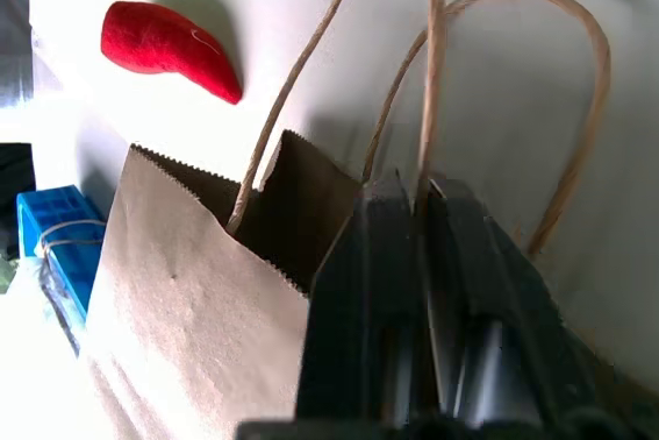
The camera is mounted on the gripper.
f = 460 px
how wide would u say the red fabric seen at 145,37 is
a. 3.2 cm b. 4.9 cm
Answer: a
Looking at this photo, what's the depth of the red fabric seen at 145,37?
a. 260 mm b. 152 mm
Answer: a
